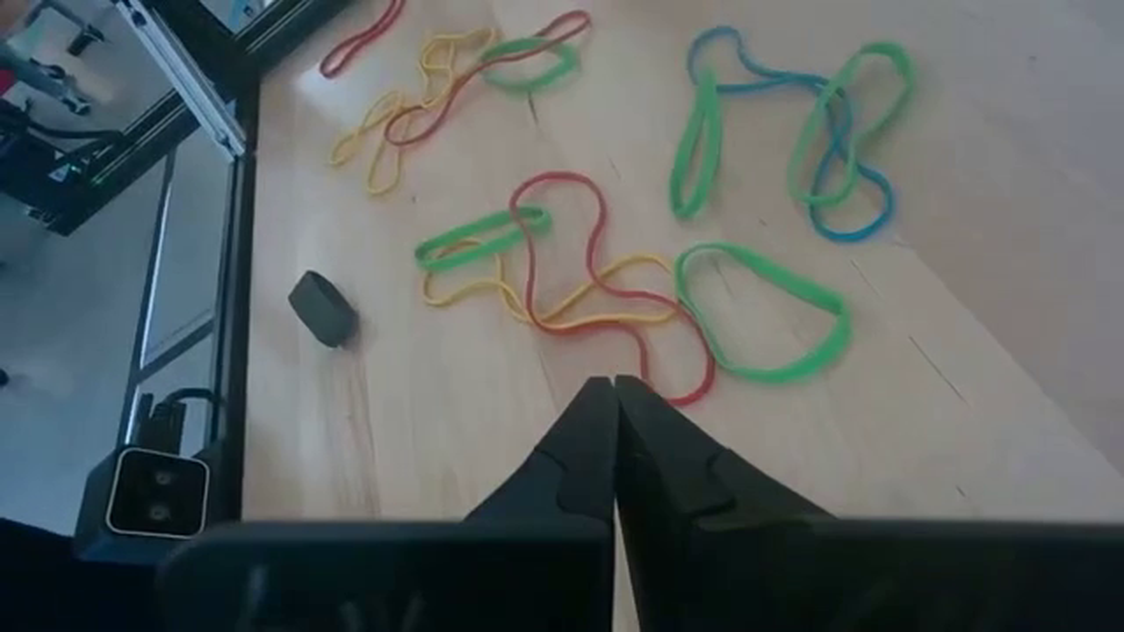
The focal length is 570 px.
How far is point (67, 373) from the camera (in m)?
2.337
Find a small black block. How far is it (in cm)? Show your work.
Position in the image: (318, 301)
Edge pixels: (306, 324), (339, 294)
Apparent size = sqrt((339 - 306)^2 + (324 - 294)^2) = 45 px
Actual size ≈ 2.3 cm
Depth = focal length * actual size / apparent size = 570 * 2.3 / 45 = 29.1 cm
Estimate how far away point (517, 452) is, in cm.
23.1
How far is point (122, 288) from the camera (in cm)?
244.3
